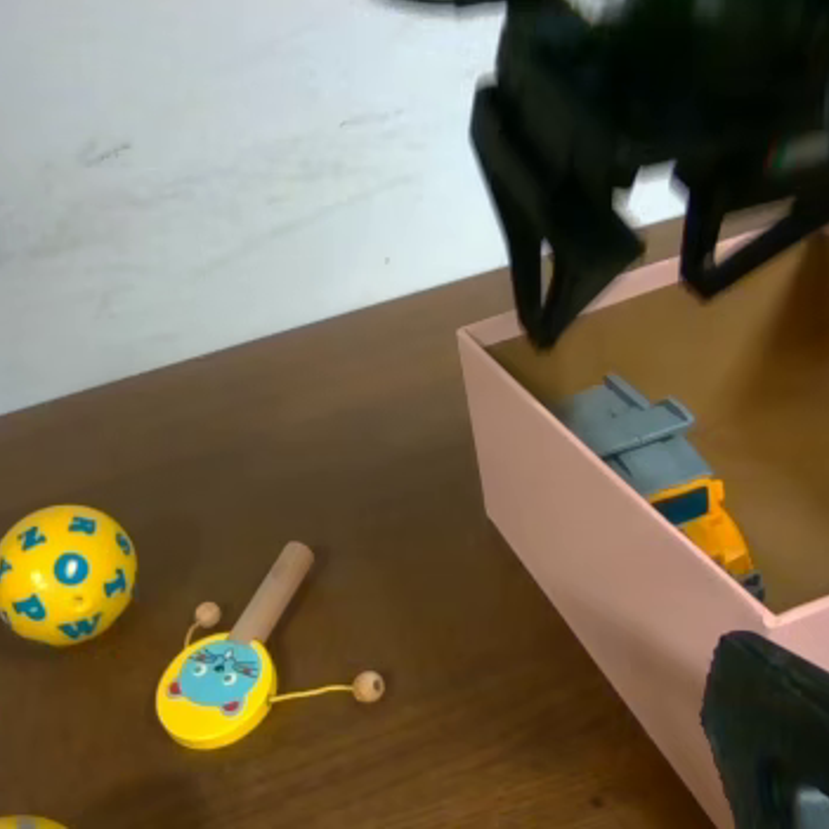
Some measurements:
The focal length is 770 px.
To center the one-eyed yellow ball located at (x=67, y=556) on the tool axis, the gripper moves 0.122 metres to the left and 0.132 metres down.
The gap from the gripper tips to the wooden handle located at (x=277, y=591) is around 0.258 metres.
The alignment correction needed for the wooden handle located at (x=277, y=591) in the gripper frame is 0.032 metres to the left and 0.155 metres down.
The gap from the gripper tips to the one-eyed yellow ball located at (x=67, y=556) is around 0.267 metres.
